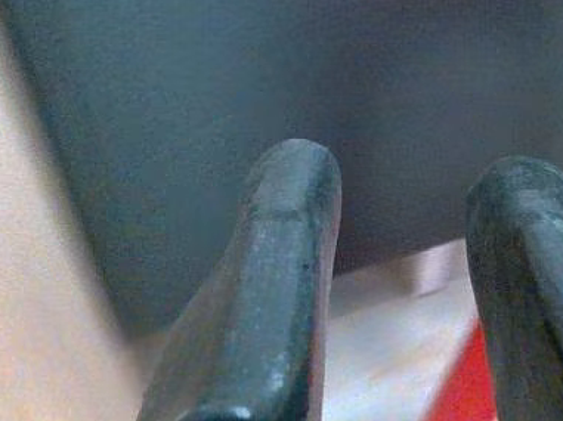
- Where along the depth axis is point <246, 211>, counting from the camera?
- It's roughly 7.8 cm from the lens.
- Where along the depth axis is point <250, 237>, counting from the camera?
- It's roughly 7.1 cm from the lens.
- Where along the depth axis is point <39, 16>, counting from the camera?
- It's roughly 32.2 cm from the lens.
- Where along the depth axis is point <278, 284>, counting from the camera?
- It's roughly 6.3 cm from the lens.
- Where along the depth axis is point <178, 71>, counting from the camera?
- It's roughly 36.8 cm from the lens.
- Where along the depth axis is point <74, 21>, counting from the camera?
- It's roughly 32.9 cm from the lens.
